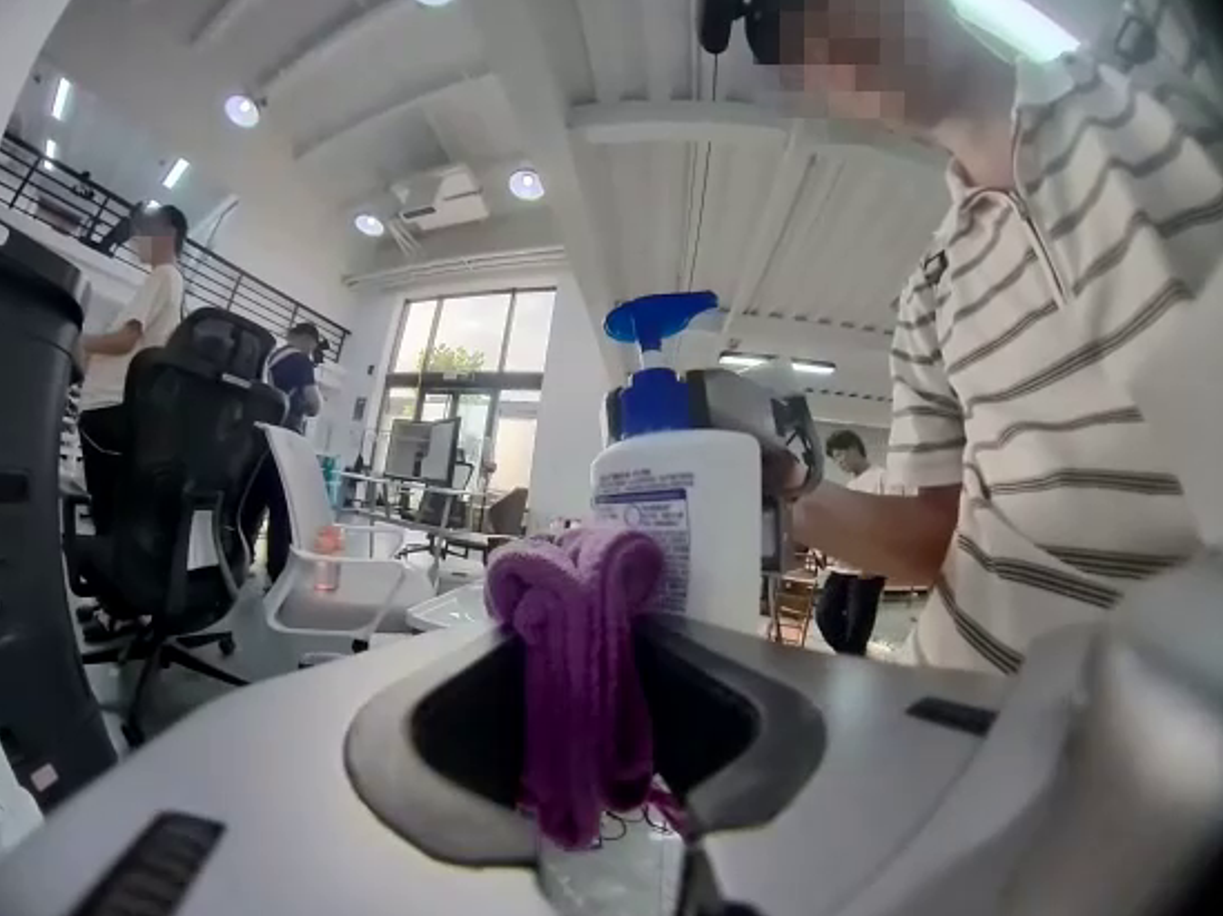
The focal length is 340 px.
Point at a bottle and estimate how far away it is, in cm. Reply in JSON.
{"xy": [676, 480], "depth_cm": 10.7}
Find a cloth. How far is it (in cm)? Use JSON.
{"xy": [571, 598], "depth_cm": 8.2}
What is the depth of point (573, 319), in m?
4.896
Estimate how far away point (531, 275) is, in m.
5.317
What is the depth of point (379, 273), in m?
5.198
